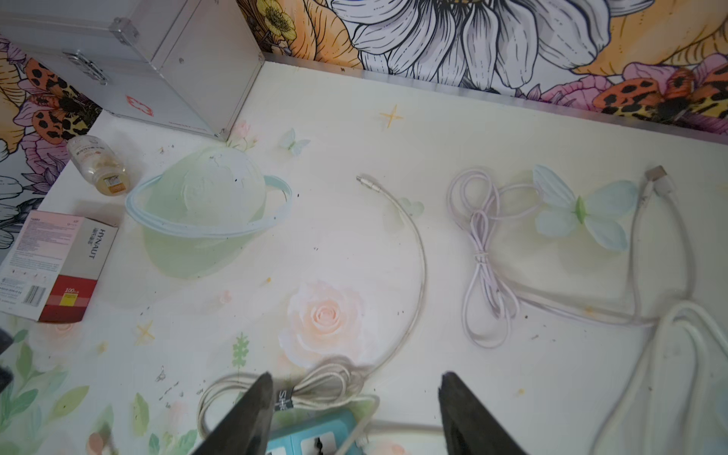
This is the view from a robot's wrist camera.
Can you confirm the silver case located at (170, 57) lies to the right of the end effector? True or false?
false
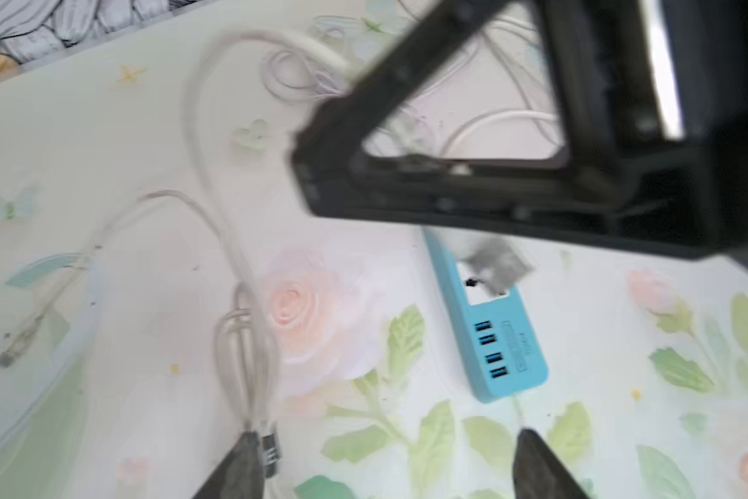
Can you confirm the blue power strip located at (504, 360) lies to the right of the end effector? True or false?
true
